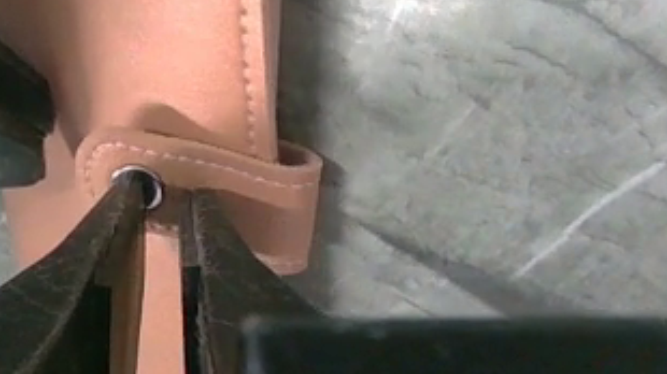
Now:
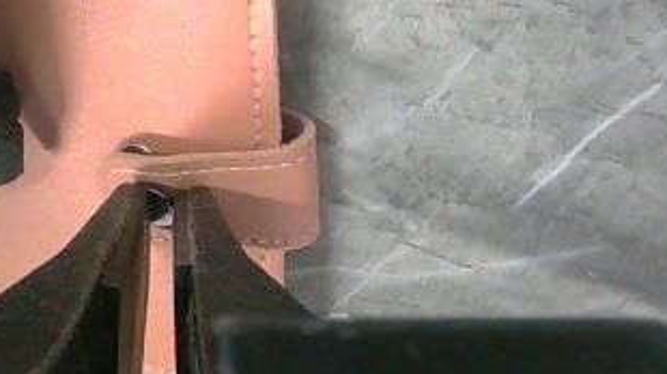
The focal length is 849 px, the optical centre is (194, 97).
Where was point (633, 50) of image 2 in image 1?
[632, 123]
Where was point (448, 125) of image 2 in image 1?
[447, 182]
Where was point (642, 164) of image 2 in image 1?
[643, 249]
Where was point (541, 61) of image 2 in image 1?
[537, 124]
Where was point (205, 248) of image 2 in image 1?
on the gripper
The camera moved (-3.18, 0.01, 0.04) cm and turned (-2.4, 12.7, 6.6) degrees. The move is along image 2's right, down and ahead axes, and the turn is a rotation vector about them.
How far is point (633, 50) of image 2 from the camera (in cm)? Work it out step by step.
In image 1: (632, 123)
Lens distortion: small
Corrected for the turn = (632, 123) rotated by (2.4, -12.7, -6.6) degrees = (414, 51)
Parallax in x = 414 - 633 = -219 px
Pixels from centre = 414 - 194 = 220 px
Depth = (focal length * move right - pixels from centre * move ahead) / parallax = (849 * (-3.18) - 220 * 0.04) / (-219) = (-2699.82 - 8.8) / (-219) = -2708.62 / (-219) = 12.4 cm
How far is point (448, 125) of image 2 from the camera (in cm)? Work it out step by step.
In image 1: (447, 182)
Lens distortion: small
Corrected for the turn = (447, 182) rotated by (2.4, -12.7, -6.6) degrees = (257, 126)
Parallax in x = 257 - 448 = -191 px
Pixels from centre = 257 - 194 = 63 px
Depth = (focal length * move right - pixels from centre * move ahead) / parallax = (849 * (-3.18) - 63 * 0.04) / (-191) = (-2699.82 - 2.52) / (-191) = -2702.34 / (-191) = 14.1 cm
